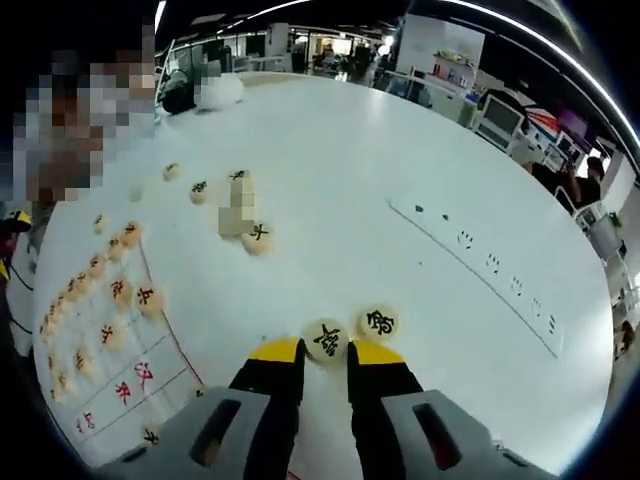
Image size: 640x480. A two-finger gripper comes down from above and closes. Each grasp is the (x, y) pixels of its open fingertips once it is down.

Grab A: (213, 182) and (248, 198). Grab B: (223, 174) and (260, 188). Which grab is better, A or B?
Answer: B

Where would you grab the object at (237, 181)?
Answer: [[231, 171], [248, 195]]

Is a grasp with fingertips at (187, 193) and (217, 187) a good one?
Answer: Yes

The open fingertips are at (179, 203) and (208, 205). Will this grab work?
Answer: No

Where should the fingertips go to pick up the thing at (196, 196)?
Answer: [[186, 194], [216, 192]]

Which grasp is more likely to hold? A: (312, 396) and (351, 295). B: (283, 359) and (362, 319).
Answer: A

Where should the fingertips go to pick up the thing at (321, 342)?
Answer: [[315, 383], [333, 300]]

